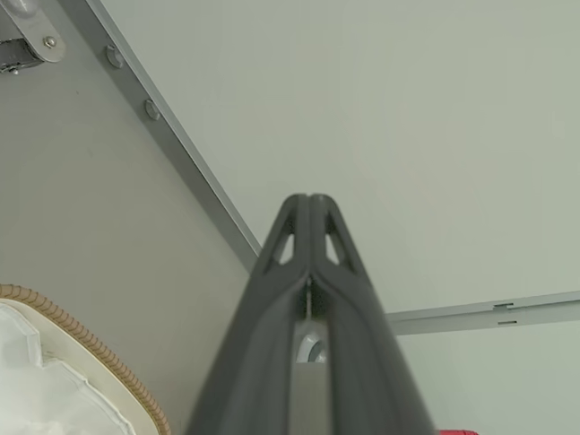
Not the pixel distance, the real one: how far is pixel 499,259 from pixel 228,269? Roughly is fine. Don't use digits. four hundred ninety-five millimetres
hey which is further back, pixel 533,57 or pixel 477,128 pixel 477,128
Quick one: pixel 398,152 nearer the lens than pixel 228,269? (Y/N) Y
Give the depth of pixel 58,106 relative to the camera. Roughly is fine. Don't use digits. five hundred eighty-six millimetres
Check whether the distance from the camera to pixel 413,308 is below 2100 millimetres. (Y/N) Y
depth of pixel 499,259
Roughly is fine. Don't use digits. seven hundred forty-four millimetres
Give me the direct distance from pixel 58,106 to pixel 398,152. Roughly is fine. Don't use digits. four hundred eighty-seven millimetres
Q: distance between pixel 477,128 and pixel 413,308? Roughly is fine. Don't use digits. four hundred ten millimetres
